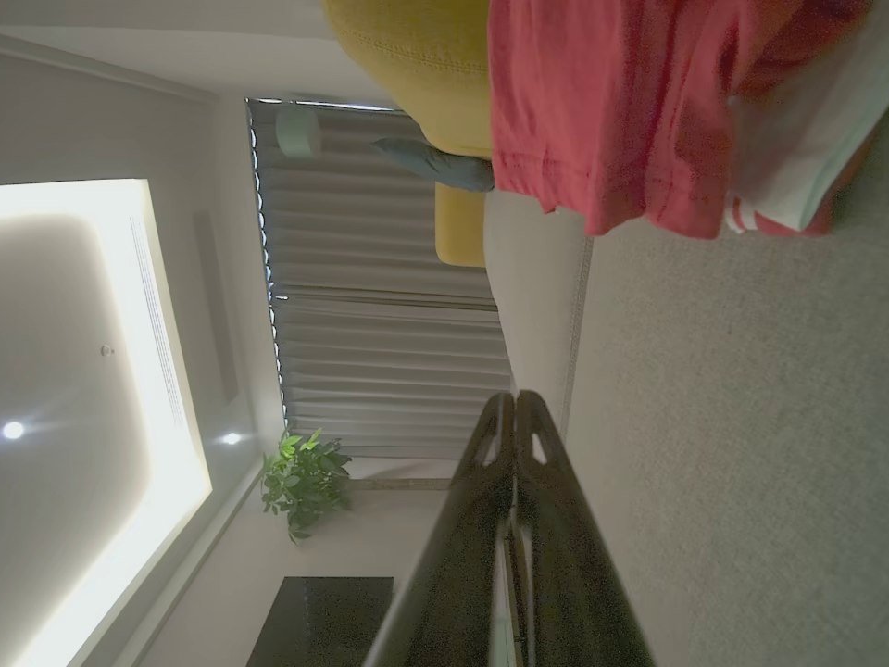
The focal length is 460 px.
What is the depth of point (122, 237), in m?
2.506
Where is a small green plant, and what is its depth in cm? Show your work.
Position in the image: (301, 482)
Edge pixels: (306, 435), (306, 536)
Apparent size = 536 − 435 = 101 px
True size ≈ 77.9 cm
Depth = focal length × true size ÷ apparent size = 460 × 77.9 ÷ 101 = 354.8 cm
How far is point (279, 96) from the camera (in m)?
3.096
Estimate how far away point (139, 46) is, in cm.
177.6
